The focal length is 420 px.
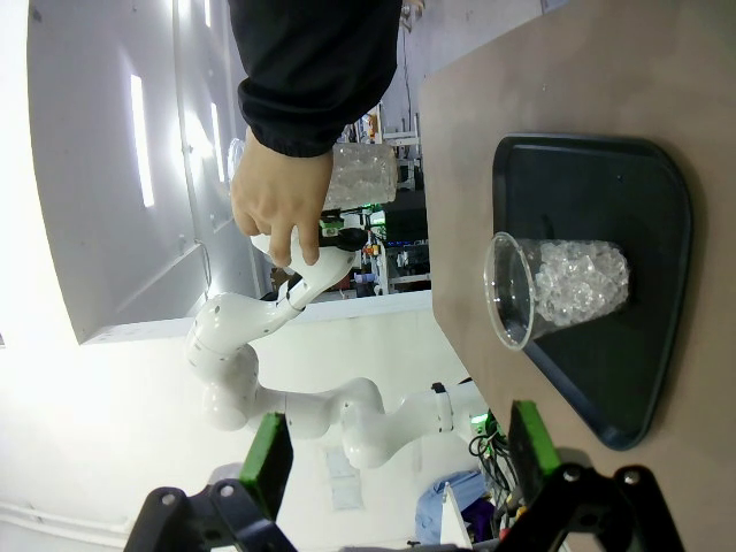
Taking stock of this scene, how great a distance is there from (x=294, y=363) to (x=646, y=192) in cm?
184.2

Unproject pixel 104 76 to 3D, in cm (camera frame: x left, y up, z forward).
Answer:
(181.1, 145.4, 213.2)

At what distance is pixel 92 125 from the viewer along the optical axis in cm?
206.9

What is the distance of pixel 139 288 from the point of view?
2.659 meters

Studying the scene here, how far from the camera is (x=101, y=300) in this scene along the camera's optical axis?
216.0 cm

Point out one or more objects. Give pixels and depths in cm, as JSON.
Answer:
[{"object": "tray cup", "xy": [558, 282], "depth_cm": 27.7}]

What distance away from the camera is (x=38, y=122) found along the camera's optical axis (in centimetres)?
153.2

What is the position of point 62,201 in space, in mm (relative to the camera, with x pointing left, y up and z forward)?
(1700, 483, 1802)

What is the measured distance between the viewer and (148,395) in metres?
1.901

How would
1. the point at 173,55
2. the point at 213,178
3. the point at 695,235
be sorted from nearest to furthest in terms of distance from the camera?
the point at 695,235 → the point at 173,55 → the point at 213,178

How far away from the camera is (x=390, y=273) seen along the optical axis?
10.602ft

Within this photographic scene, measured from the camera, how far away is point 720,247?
19.1 centimetres

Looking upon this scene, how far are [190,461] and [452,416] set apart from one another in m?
1.806

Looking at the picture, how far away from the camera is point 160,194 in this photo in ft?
10.106

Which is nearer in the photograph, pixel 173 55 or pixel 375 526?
pixel 375 526

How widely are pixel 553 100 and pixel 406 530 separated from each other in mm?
2864

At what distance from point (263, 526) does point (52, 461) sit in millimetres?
2986

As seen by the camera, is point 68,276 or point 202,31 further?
point 202,31
